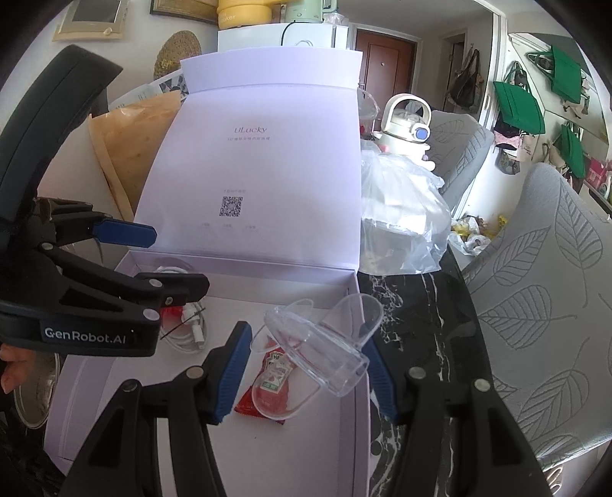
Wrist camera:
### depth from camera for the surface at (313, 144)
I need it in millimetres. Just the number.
204

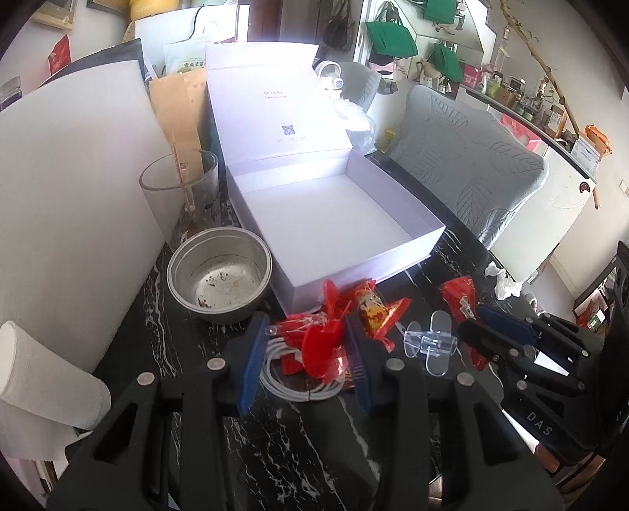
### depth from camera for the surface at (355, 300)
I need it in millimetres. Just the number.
229

